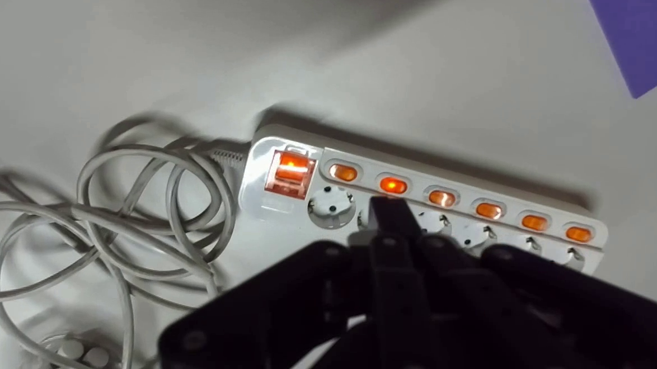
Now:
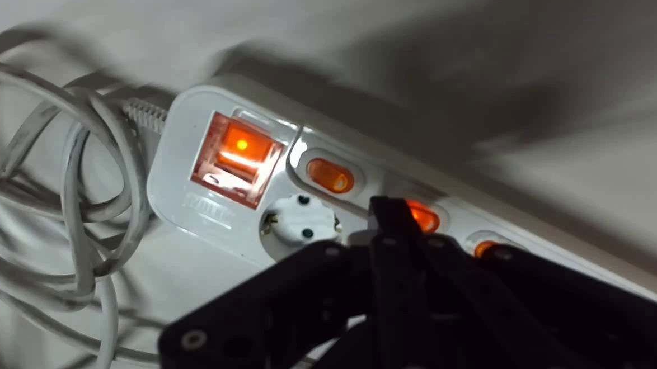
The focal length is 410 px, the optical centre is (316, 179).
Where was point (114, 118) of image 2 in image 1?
[208, 163]
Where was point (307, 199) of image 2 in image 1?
[329, 189]
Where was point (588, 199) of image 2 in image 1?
[486, 156]
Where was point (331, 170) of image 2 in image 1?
[343, 169]
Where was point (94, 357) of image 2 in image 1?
hidden
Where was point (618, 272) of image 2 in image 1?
[506, 193]
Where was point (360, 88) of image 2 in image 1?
[347, 118]
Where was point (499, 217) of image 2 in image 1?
[438, 176]
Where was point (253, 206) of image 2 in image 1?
[303, 198]
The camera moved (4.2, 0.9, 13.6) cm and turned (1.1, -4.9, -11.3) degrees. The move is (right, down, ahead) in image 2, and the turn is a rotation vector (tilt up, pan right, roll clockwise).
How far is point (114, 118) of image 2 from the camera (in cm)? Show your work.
Match in image 1: (208, 163)
Lens distortion: small
Corrected for the turn = (208, 163) rotated by (-1.1, 4.9, 11.3) degrees = (249, 154)
Shift in x = 249 - 114 = 135 px
Pixels from centre = 249 - 316 = -67 px
Depth = (focal length * move right - pixels from centre * move ahead) / shift = (410 * 4.2 - (-67) * 13.6) / 135 = (1722 - (-911.2)) / 135 = 2633.2 / 135 = 19.5 cm
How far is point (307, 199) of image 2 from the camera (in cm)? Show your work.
Match in image 1: (329, 189)
Lens distortion: small
Corrected for the turn = (329, 189) rotated by (-1.1, 4.9, 11.3) degrees = (361, 203)
Shift in x = 361 - 307 = 54 px
Pixels from centre = 361 - 316 = 45 px
Depth = (focal length * move right - pixels from centre * move ahead) / shift = (410 * 4.2 - 45 * 13.6) / 54 = (1722 - 612) / 54 = 1110 / 54 = 20.6 cm
